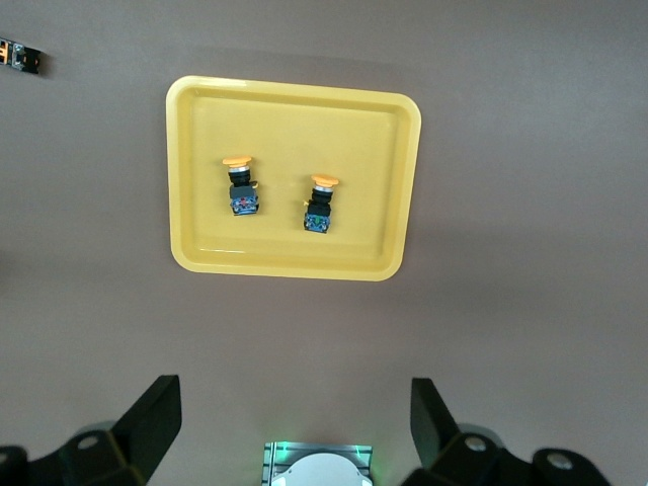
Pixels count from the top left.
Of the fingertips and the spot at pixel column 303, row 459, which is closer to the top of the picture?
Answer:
The fingertips
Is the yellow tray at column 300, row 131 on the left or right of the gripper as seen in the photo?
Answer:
Left
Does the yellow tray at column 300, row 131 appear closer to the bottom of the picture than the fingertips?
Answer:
No
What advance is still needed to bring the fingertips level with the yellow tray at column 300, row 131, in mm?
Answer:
402 millimeters
